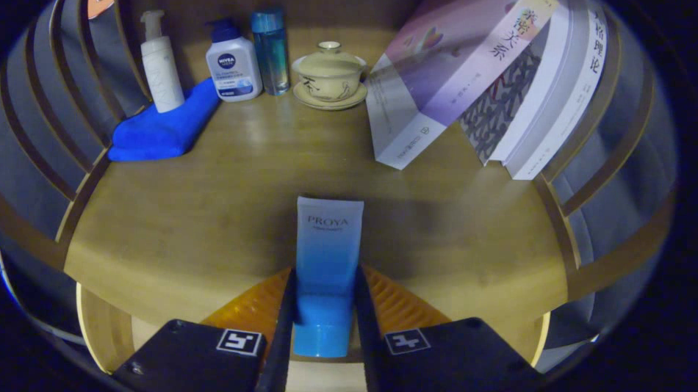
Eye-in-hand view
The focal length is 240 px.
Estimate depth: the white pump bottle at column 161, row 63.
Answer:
188 millimetres
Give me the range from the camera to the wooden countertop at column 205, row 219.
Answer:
161 millimetres
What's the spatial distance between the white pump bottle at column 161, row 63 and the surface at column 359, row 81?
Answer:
277 millimetres
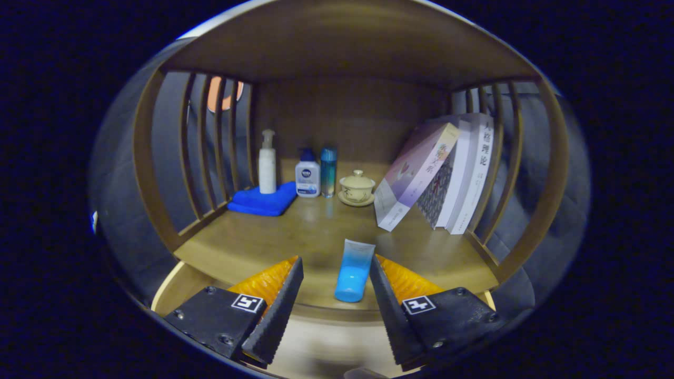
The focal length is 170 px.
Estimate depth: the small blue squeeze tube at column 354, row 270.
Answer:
158 millimetres
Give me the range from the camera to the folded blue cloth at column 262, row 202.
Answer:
337 millimetres
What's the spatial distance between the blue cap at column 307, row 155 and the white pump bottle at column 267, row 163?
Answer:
112 millimetres
